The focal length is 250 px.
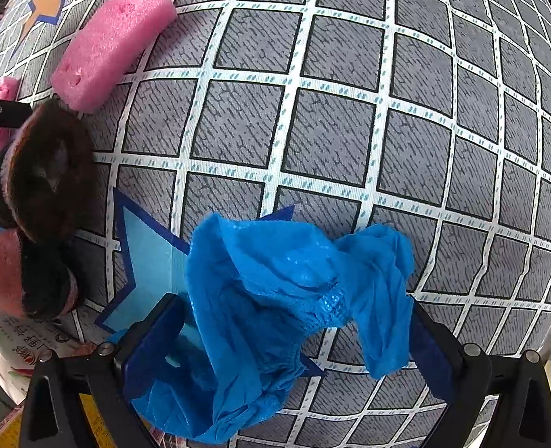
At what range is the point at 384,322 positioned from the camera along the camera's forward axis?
0.078 m

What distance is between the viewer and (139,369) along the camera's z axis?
0.064 m

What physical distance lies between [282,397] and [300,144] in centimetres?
10.9

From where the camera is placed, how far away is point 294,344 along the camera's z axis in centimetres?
8.9

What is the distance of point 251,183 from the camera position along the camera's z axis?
0.297 feet

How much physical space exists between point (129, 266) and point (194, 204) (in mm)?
46

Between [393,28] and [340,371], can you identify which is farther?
[340,371]

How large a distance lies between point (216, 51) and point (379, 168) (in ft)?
0.266

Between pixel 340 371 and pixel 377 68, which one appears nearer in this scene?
pixel 377 68

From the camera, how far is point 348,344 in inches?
3.87

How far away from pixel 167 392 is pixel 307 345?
69mm

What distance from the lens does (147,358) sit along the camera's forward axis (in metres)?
0.069

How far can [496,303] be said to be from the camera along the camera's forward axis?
9.0 centimetres

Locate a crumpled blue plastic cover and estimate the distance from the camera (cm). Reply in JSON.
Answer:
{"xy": [285, 311], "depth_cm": 8.8}

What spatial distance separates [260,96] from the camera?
0.279 feet

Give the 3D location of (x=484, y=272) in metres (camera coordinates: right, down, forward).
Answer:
(0.102, 0.024, 0.089)

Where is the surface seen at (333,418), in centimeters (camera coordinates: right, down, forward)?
(3.1, 11.0, 10.7)
